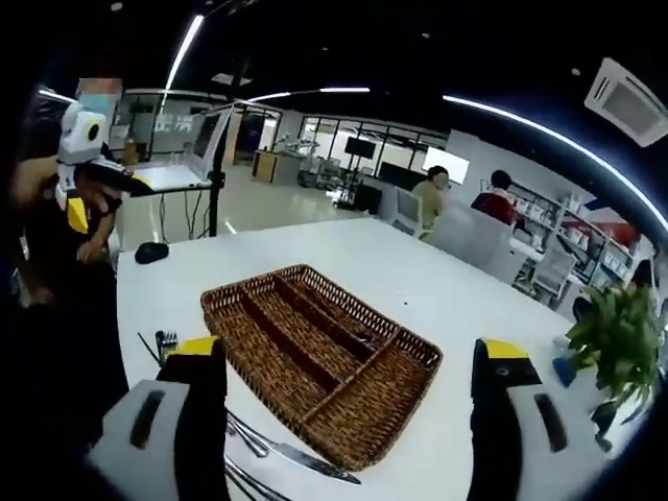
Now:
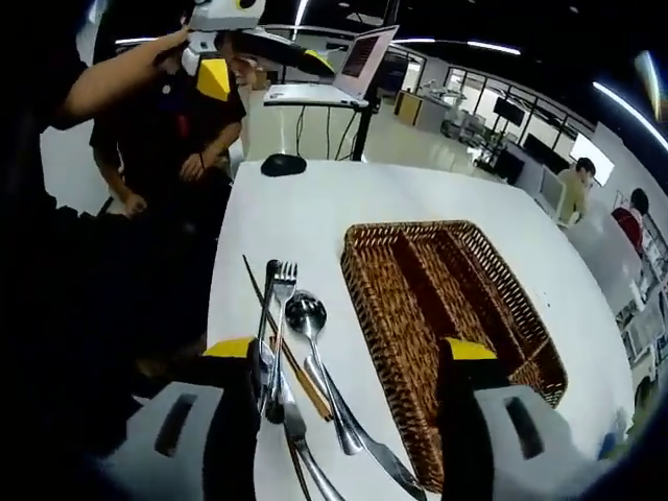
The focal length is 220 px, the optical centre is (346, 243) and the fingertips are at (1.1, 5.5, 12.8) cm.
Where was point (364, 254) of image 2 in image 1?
[221, 312]
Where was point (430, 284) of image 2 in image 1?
[271, 321]
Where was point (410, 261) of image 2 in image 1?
[255, 308]
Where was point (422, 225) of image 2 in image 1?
[258, 279]
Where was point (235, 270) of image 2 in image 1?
[134, 344]
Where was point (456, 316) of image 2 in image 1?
[304, 338]
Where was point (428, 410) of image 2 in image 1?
[304, 409]
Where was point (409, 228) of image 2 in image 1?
[249, 283]
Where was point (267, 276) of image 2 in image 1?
[157, 343]
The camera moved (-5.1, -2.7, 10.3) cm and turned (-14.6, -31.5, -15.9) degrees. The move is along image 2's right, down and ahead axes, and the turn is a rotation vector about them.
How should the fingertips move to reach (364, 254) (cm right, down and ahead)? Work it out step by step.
Same point in image 1: (221, 312)
Lens distortion: too large to triangulate
Estimated depth ~ 31.7 cm
Right of the camera = (x - centre x) * depth / focal length = (364 - 346) * 31.7 / 220 = 2.6 cm
Down from the camera = (y - centre y) * depth / focal length = (254 - 243) * 31.7 / 220 = 1.6 cm
From the fingertips = (right, down, depth) - fingertips = (2.6, 1.6, 31.7) - (1.1, 5.5, 12.8) = (1.5, -3.9, 18.9) cm
Between the fingers? no
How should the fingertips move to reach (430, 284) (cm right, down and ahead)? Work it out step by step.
Same point in image 1: (271, 321)
Lens distortion: too large to triangulate
Estimated depth ~ 24.9 cm
Right of the camera ~ 10.2 cm
Down from the camera ~ 4.9 cm
From the fingertips = (right, down, depth) - fingertips = (10.2, 4.9, 24.9) - (1.1, 5.5, 12.8) = (9.1, -0.6, 12.1) cm
Between the fingers? no
